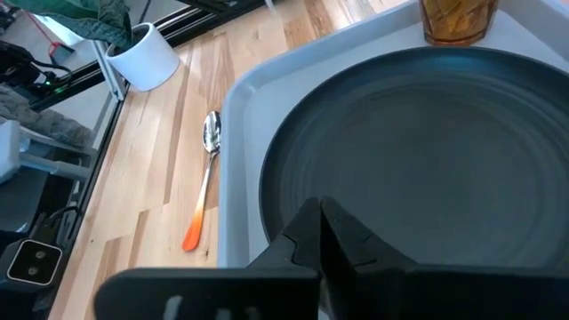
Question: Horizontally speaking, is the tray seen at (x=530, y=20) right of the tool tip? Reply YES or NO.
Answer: YES

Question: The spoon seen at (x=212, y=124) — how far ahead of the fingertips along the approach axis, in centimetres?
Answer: roughly 26.5 centimetres

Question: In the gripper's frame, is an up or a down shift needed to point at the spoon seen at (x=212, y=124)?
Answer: down

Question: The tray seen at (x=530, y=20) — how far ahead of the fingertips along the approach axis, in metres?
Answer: roughly 0.221 metres

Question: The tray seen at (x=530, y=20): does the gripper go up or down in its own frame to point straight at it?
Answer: up

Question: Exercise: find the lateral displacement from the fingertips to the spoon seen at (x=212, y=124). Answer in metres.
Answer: 0.108 metres left

